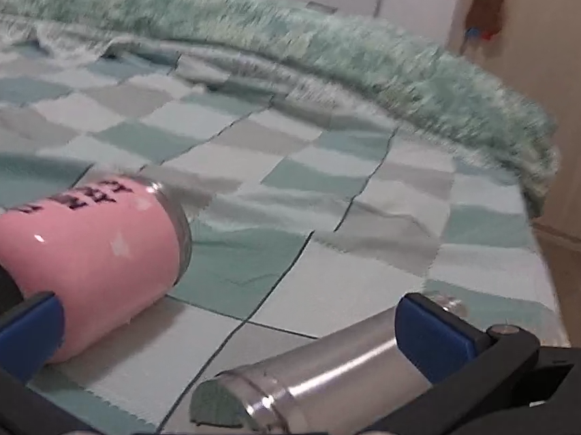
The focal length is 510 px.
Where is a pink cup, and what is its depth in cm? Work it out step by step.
Location: (107, 246)
Opposite edges: (44, 199), (124, 323)
Size in pixels = √((124 - 44)² + (323 - 199)²) = 148 px
Real size ≈ 7.6 cm
Depth = focal length × real size / size in pixels = 510 × 7.6 / 148 = 26.2 cm
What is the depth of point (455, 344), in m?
0.10
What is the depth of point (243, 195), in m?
0.46
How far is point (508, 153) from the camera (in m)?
0.78
